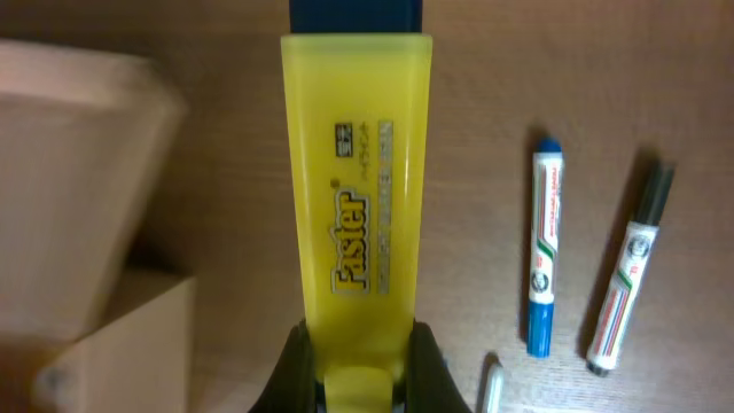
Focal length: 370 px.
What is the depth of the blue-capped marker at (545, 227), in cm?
23.7
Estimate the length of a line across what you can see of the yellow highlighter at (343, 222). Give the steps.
Real size ≈ 2.4 cm
Opposite edges: (297, 223), (420, 222)
Size in the image = √((420 - 297)² + (223 - 222)²) = 123 px
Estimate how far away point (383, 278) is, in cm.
7.7
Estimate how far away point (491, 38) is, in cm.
22.6
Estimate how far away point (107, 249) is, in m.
0.190
